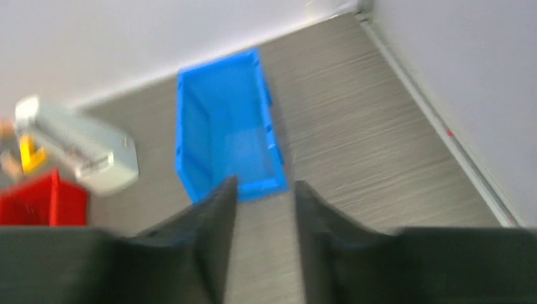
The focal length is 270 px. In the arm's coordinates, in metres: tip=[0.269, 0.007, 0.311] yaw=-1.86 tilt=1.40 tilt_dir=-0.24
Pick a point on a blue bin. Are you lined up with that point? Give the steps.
Blue bin: pixel (228, 147)
Where the gripper would land, going straight down: (317, 260)
Error right in the image: about -0.153 m
Error up in the image: about 0.206 m
Image right, in the arm's axes = (cos(yaw), sin(yaw)) = (cos(-1.86), sin(-1.86)) = (-0.285, -0.958)
Image up, in the arm's axes = (-sin(yaw), cos(yaw)) = (0.958, -0.285)
Move = error right * image right + error up * image up = -0.153 * (-0.285, -0.958) + 0.206 * (0.958, -0.285) = (0.241, 0.088) m
Target = tip + move = (0.269, 0.007) + (0.241, 0.088) = (0.510, 0.095) m
Length of the move = sqrt(0.241^2 + 0.088^2) = 0.257 m
Lined up (within 0.02 m)? 0.257 >= 0.02, so no
